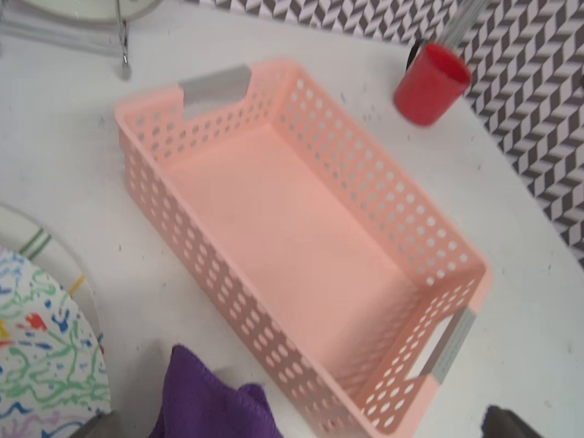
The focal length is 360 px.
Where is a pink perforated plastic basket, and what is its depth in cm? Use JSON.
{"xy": [336, 268], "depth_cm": 37.5}
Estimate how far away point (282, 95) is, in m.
0.415
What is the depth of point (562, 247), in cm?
56.6
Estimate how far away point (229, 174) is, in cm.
38.6
